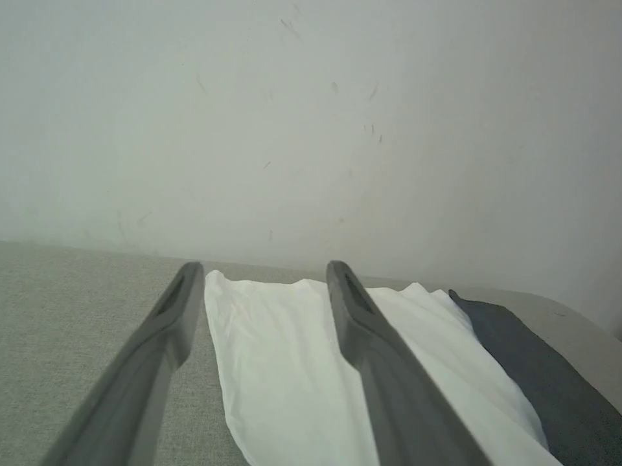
The estimated depth of point (582, 85) from the camera is 57.0cm.
The z-distance from the camera to point (165, 364) is 7.2cm.
Measured from the camera, point (182, 429) is 20.8cm away.
Between point (205, 186) and point (182, 429), the distance is 39.0cm.
From where the picture was taken, point (432, 266) is about 69.6cm away.
